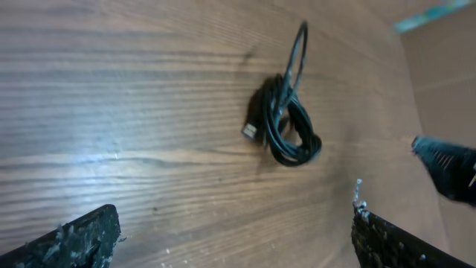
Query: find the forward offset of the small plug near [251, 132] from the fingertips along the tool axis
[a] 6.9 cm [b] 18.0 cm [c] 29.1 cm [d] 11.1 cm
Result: b
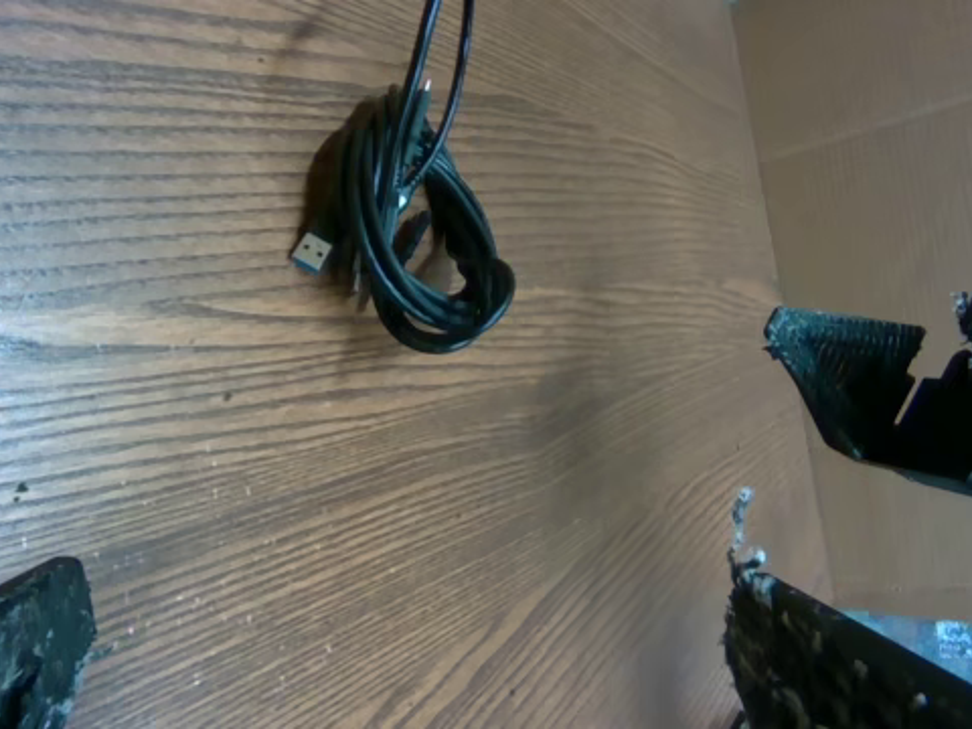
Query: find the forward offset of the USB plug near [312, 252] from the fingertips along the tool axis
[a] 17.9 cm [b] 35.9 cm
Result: a
